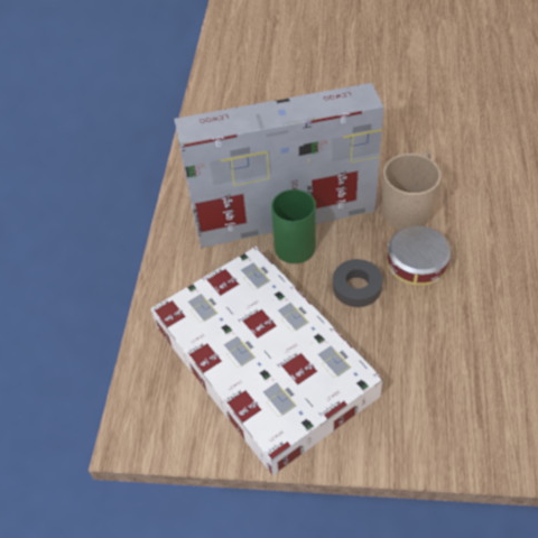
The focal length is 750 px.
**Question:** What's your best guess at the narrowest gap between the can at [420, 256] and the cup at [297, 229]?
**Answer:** 10 cm

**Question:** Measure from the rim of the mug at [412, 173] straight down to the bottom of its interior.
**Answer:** 8 cm

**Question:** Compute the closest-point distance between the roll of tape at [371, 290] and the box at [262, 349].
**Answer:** 5 cm

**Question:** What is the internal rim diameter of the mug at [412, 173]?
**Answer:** 7 cm

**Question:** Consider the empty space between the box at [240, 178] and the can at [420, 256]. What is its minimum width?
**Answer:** 7 cm

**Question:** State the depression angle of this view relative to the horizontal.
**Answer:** 52 deg

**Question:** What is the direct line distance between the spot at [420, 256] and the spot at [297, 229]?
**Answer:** 17 cm

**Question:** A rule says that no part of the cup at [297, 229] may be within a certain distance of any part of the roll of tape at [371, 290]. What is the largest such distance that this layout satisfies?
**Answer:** 5 cm

